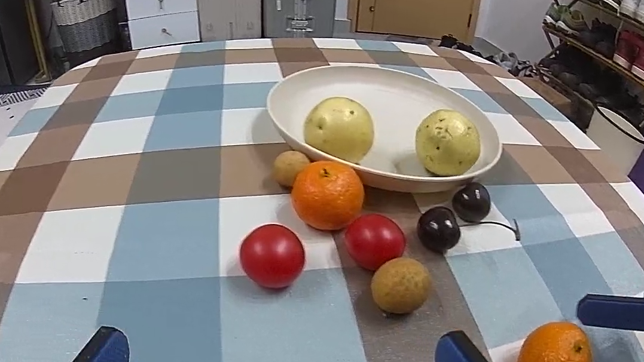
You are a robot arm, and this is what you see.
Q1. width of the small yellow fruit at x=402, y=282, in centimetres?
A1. 3.6 cm

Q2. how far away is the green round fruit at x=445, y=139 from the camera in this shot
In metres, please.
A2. 0.280 m

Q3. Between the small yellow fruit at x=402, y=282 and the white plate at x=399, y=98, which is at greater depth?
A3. The white plate

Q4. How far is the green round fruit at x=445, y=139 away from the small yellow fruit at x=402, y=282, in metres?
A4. 0.148 m

